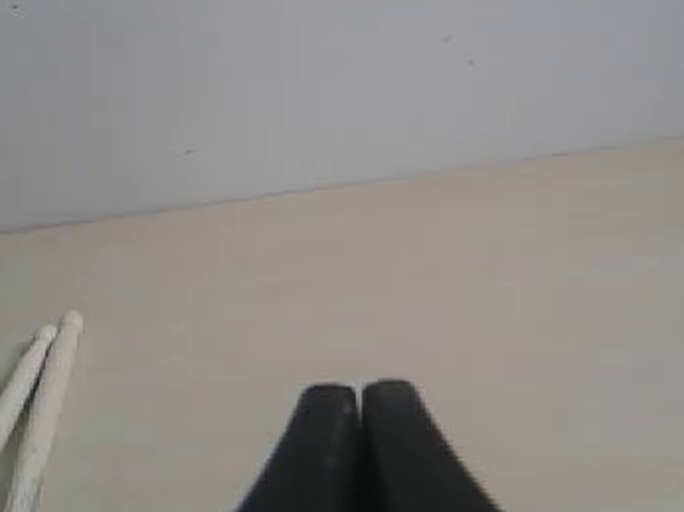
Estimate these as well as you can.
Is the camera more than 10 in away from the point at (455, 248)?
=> Yes.
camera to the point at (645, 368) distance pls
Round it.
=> 19 in.
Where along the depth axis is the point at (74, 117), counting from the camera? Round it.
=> 26 in.
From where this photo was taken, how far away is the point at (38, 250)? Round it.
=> 27 in.
